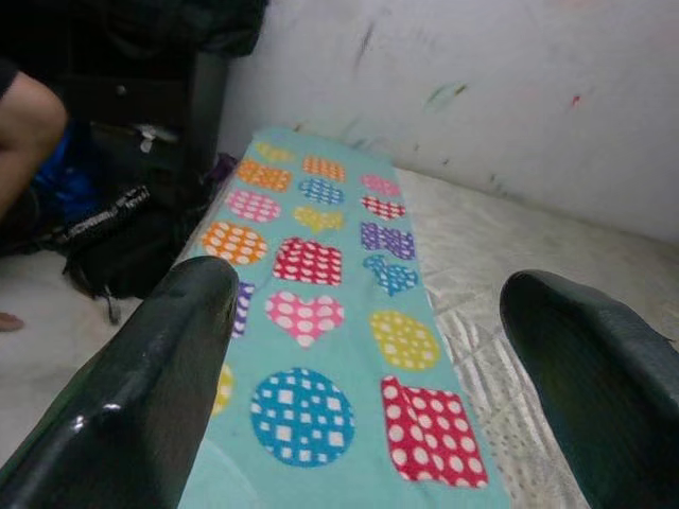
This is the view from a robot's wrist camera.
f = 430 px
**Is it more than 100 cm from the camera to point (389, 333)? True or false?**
False

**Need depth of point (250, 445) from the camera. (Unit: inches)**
18.8 in

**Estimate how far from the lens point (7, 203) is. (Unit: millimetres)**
882 mm

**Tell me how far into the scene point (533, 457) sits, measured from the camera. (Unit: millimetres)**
596 mm

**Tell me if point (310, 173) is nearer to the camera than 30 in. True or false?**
False

